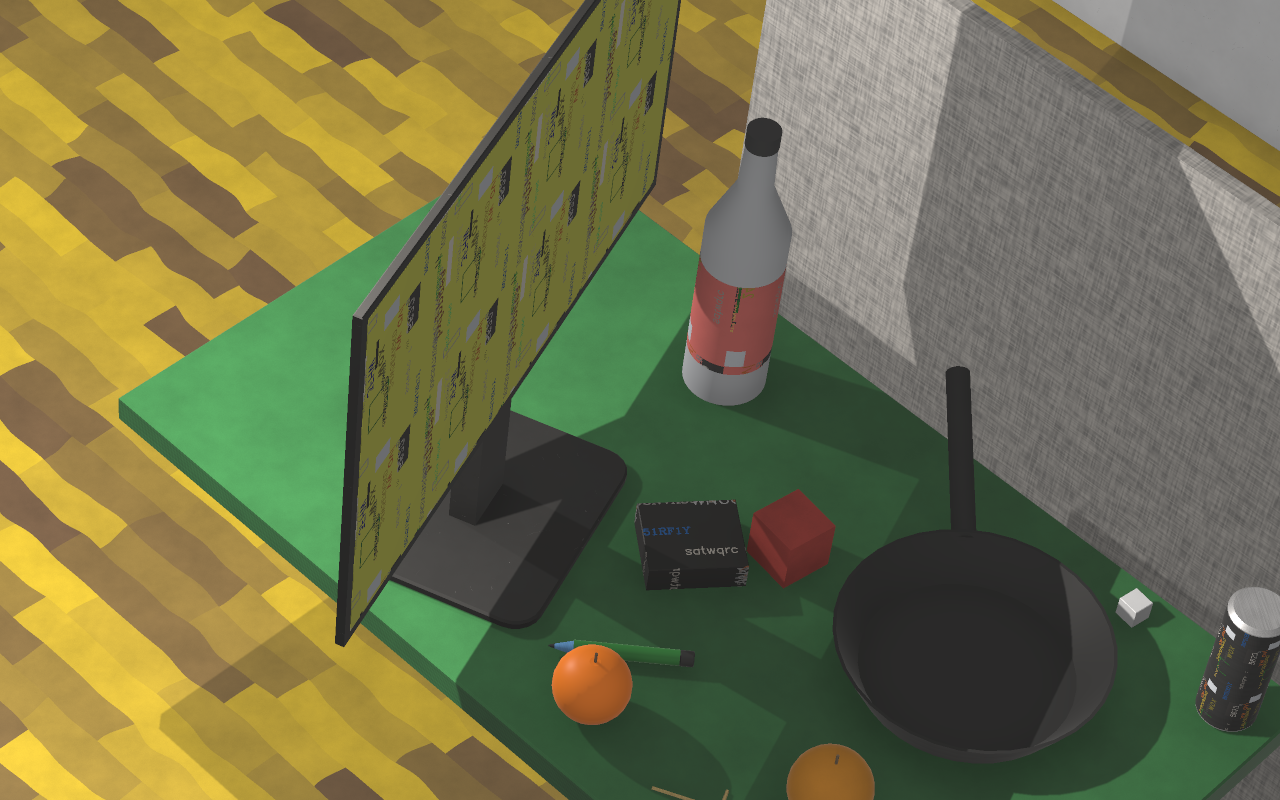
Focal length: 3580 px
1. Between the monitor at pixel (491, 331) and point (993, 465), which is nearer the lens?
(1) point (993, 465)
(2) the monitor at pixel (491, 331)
(2)
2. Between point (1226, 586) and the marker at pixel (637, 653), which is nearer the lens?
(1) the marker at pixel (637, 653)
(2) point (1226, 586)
(1)
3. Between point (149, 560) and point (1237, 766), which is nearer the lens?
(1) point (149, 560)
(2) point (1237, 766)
(2)
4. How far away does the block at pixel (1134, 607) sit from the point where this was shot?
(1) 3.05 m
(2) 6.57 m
(1)
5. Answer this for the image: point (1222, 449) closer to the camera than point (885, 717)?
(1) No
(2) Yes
(1)
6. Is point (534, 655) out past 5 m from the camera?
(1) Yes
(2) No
(2)
